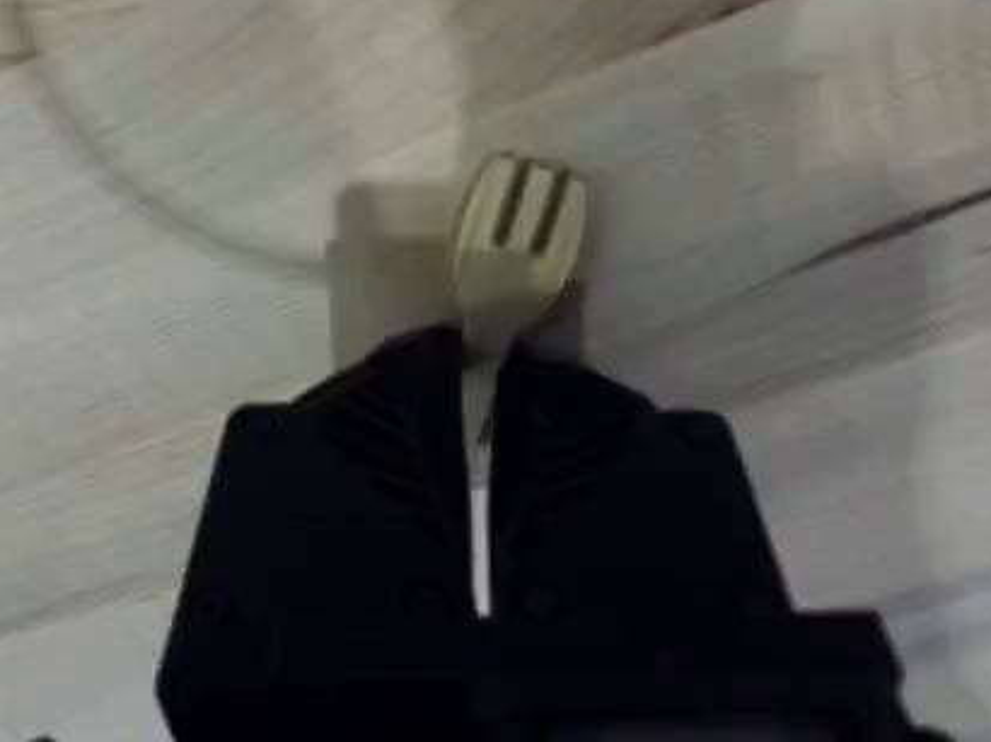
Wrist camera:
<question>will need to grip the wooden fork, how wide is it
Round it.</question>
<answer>1 inch</answer>
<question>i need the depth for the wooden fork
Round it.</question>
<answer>7 inches</answer>
